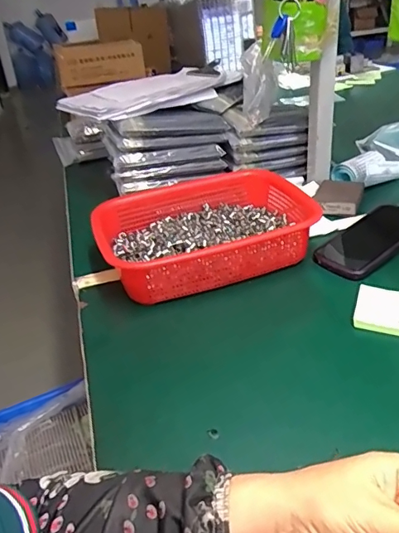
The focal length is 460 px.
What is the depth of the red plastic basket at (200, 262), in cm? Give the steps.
Endpoints: (103, 258), (320, 207)
True size ≈ 31.0 cm
Size in pixels = sqrt((320 - 103)^2 + (258 - 207)^2) = 223 px
Distance from the camera = focal length * true size / size in pixels = 460 * 31.0 / 223 = 63.9 cm
